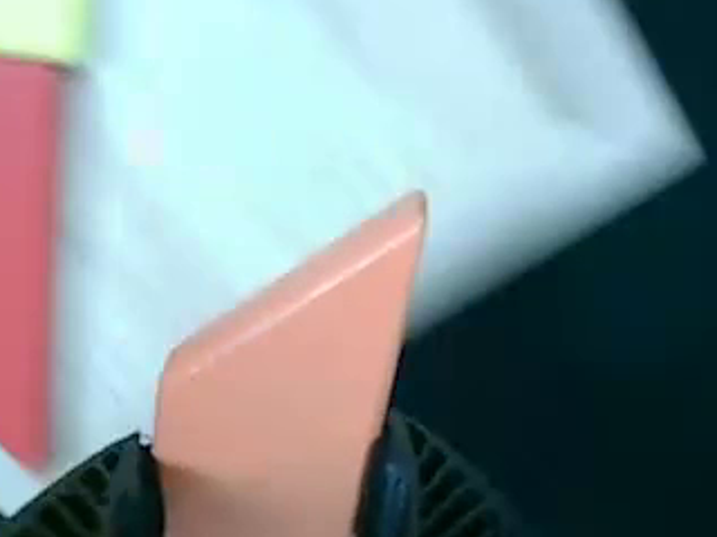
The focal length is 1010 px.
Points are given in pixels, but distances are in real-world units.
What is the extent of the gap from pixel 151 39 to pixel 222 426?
6.0cm

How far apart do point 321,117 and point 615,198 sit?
4.9 centimetres

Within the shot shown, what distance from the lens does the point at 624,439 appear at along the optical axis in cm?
18.4

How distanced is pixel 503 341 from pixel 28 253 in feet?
0.261

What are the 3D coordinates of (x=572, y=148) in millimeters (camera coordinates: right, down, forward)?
(32, -18, 158)

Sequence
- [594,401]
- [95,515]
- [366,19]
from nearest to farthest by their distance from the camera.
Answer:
[95,515]
[366,19]
[594,401]

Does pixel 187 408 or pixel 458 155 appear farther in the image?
pixel 458 155

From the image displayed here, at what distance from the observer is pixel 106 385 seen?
0.168 m

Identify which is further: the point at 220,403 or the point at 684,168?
the point at 684,168

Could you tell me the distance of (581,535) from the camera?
192 mm

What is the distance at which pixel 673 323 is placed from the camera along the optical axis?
0.176 metres

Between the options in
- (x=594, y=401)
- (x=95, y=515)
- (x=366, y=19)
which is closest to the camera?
(x=95, y=515)

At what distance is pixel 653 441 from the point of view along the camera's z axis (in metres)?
0.185

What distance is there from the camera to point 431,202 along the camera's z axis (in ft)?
0.526

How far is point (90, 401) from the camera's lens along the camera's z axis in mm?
169

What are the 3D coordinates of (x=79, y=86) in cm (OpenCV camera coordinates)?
(-4.1, -2.7, 15.1)

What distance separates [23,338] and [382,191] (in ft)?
0.206

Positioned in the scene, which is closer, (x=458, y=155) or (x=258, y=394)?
(x=258, y=394)

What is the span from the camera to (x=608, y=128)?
0.158 meters

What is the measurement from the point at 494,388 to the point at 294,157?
55mm

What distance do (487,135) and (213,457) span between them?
2.56 inches

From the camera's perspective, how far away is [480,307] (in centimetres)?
17.2

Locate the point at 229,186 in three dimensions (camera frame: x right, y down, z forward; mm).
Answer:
(-20, -13, 158)
